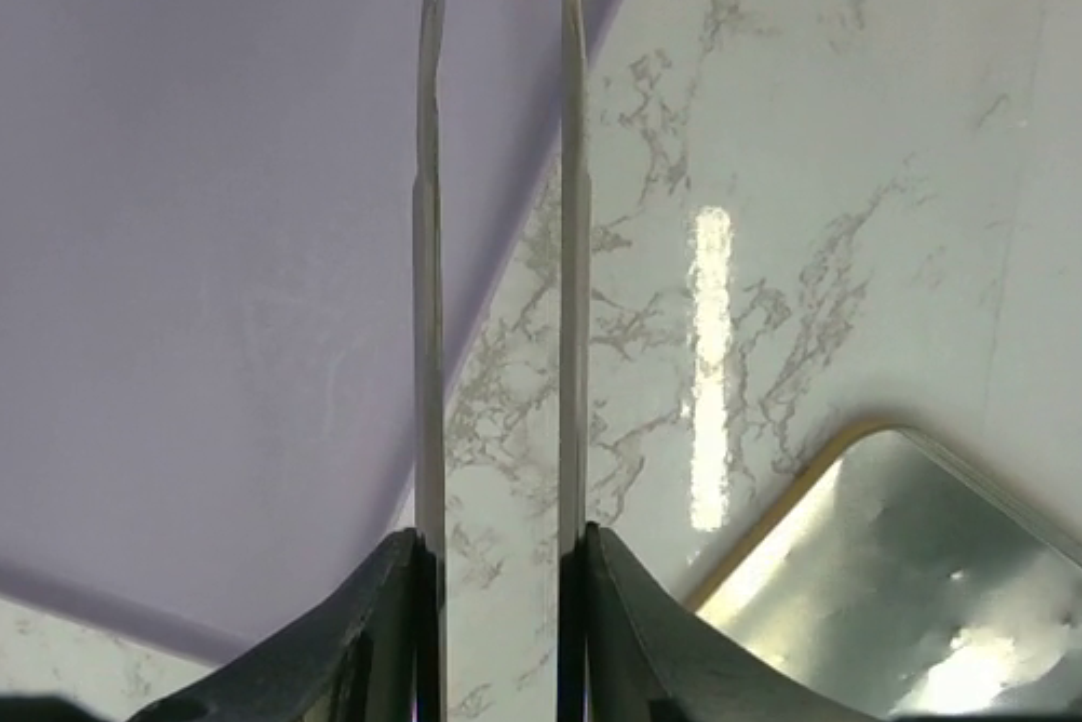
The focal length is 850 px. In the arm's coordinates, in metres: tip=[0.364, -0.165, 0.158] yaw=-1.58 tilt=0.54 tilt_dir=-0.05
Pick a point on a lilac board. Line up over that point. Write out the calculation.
Lilac board: pixel (111, 148)
Where the gripper would land: (492, 353)
Gap right in the image ~ -0.117 m
Gap up in the image ~ 0.067 m
Image right, in the arm's axes = (cos(yaw), sin(yaw)) = (cos(-1.58), sin(-1.58)) = (-0.009, -1.000)
Image up, in the arm's axes = (-sin(yaw), cos(yaw)) = (1.000, -0.009)
Move = gap right * image right + gap up * image up = -0.117 * (-0.009, -1.000) + 0.067 * (1.000, -0.009) = (0.068, 0.116) m
Goal = tip + move = (0.364, -0.165) + (0.068, 0.116) = (0.432, -0.049) m
Length of the move = sqrt(0.068**2 + 0.116**2) = 0.134 m
Lined up before moving (within 0.02 m)? 0.134 >= 0.02, so no
